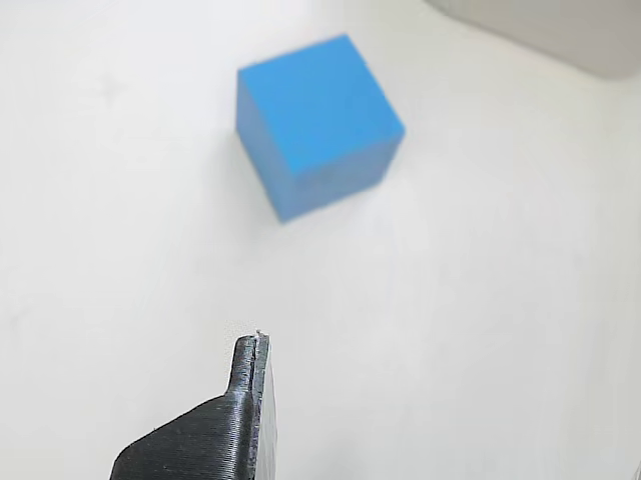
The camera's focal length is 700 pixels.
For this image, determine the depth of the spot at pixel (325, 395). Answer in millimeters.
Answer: Somewhere near 250 millimeters.
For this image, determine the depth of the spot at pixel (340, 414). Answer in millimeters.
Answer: Somewhere near 248 millimeters.
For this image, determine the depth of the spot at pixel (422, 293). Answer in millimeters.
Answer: Somewhere near 268 millimeters.
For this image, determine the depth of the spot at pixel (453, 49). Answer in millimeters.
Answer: Somewhere near 313 millimeters.
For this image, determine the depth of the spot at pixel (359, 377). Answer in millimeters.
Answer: Somewhere near 254 millimeters.
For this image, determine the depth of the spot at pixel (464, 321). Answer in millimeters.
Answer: Somewhere near 267 millimeters.
